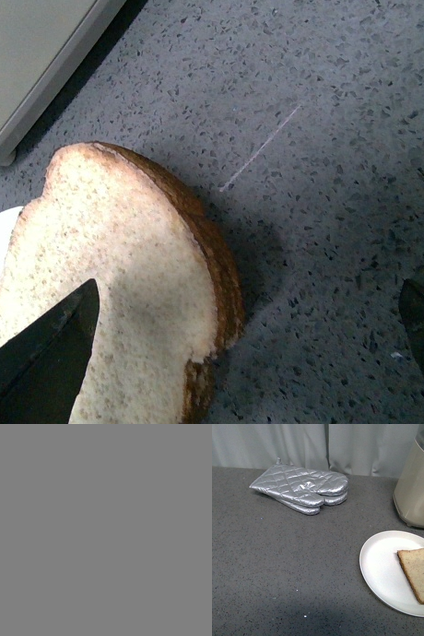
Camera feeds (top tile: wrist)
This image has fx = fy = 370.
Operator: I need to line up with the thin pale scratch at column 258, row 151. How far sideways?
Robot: 0.9 cm to the right
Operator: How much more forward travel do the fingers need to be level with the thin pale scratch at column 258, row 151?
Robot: 5.1 cm
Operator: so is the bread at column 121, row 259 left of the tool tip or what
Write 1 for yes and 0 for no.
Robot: 1
